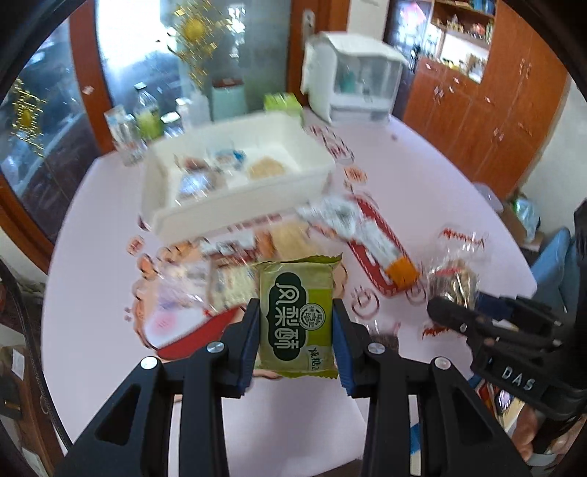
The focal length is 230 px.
The white bin at 242,217 sits 37.3 centimetres from the camera.
Measured point to point, pixel 303,349 and pixel 316,249 are 25.3 centimetres apart.
The range from the camera to the white appliance at 352,81 is 52.2 centimetres.
Checking the green pineapple-cake packet at 296,316 against pixel 383,314, the farther from the camera turns out to be pixel 383,314.
